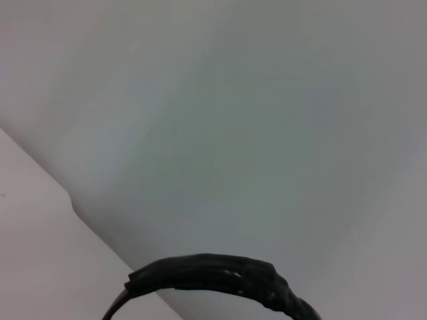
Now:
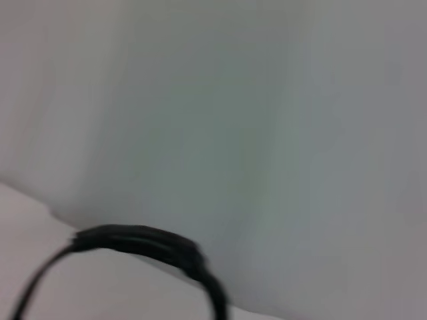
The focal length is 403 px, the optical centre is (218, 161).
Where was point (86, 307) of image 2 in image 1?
out of view
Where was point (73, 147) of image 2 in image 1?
[115, 139]
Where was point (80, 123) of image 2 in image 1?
[132, 116]
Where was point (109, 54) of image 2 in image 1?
[193, 55]
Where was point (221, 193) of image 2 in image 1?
[274, 260]
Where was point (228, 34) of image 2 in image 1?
[346, 93]
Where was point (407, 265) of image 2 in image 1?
out of view
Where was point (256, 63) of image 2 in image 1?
[368, 139]
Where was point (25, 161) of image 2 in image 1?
[53, 130]
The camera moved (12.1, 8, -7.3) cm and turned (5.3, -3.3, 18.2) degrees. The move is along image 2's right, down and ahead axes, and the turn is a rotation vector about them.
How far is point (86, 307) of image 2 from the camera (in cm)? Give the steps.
In image 1: out of view, so can't triangulate
Estimated depth: about 40.0 cm
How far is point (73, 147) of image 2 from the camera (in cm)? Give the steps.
In image 1: (115, 139)
Lens distortion: small
Without the rotation = (115, 139) rotated by (-5.3, 3.3, -18.2) degrees = (143, 205)
Shift in x = 143 - 73 = 70 px
Pixels from centre = 143 - 218 = -75 px
Depth = (focal length * move right - pixels from centre * move ahead) / shift = (403 * 12.1 - (-75) * (-7.3)) / 70 = (4876.3 - 547.5) / 70 = 4328.8 / 70 = 61.8 cm
